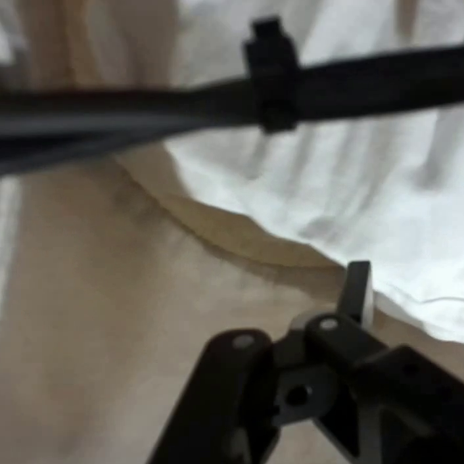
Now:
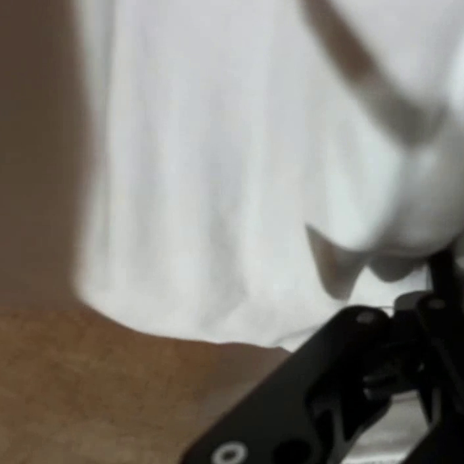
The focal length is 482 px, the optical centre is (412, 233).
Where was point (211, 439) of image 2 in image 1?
on the gripper
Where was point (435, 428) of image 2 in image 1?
on the gripper
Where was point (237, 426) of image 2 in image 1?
on the gripper
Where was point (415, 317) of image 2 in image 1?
on the gripper
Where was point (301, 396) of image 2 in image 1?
on the gripper
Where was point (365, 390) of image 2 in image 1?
on the gripper
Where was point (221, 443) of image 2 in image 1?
on the gripper
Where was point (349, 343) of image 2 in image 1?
on the gripper
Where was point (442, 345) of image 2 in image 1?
on the gripper
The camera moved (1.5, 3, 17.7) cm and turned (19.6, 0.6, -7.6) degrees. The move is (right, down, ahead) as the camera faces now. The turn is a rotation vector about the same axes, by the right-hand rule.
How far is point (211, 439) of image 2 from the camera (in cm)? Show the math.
In image 1: it moves with the camera, so can't triangulate
Estimated depth: about 8.2 cm
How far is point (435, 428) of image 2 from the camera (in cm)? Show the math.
In image 1: it moves with the camera, so can't triangulate
Estimated depth: about 8.7 cm
